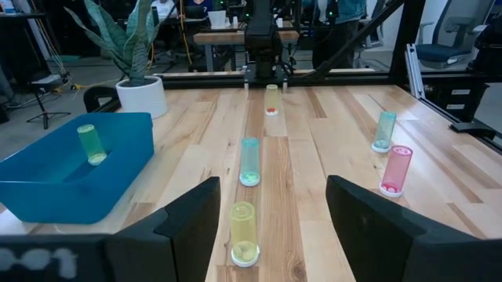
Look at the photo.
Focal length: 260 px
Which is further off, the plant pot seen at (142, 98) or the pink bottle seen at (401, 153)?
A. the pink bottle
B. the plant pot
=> B.
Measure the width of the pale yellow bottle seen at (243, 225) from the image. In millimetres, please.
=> 23 millimetres
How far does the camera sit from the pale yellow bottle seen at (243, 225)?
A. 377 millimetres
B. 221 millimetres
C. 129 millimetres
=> B.
